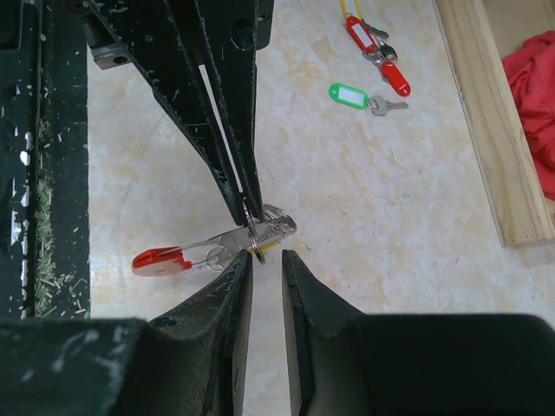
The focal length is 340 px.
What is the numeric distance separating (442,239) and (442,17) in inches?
11.87

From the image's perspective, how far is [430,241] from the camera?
0.365m

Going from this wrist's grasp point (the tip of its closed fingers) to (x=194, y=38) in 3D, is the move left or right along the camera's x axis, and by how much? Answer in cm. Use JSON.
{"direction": "left", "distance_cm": 2.2}

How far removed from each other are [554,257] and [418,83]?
272mm

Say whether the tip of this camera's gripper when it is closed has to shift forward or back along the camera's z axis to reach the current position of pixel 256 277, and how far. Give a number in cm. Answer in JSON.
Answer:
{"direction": "forward", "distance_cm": 15.2}

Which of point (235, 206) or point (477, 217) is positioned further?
point (477, 217)

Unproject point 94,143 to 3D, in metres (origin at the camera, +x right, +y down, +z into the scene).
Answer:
(-0.156, -0.058, 0.289)

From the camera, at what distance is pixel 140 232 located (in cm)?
28.2

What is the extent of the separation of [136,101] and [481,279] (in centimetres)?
40.1

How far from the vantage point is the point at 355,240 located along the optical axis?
33.9cm

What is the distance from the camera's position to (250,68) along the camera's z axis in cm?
11.0

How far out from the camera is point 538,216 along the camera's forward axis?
0.351 metres

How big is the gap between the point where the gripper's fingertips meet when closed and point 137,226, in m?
0.175

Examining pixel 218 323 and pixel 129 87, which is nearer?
pixel 218 323

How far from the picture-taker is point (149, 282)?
27.5cm

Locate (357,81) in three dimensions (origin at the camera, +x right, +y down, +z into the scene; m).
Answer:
(0.092, -0.148, 0.389)

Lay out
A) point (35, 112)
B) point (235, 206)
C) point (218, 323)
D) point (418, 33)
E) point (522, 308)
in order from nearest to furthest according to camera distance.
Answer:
point (218, 323) < point (235, 206) < point (35, 112) < point (522, 308) < point (418, 33)

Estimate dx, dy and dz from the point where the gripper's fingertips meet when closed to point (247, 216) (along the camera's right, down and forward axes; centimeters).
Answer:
(-0.9, -1.8, 0.0)

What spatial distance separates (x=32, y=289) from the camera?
0.843 feet

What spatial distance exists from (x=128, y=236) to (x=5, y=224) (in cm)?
8.7

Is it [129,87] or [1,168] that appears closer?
[1,168]

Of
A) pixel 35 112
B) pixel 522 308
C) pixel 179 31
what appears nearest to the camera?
pixel 179 31

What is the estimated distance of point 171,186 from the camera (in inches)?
11.77

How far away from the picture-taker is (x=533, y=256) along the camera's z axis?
404mm

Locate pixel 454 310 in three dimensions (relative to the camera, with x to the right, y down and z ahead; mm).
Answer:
(186, 105, 354)

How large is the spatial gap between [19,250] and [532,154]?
20.81 inches

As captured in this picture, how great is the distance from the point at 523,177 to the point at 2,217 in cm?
48.8
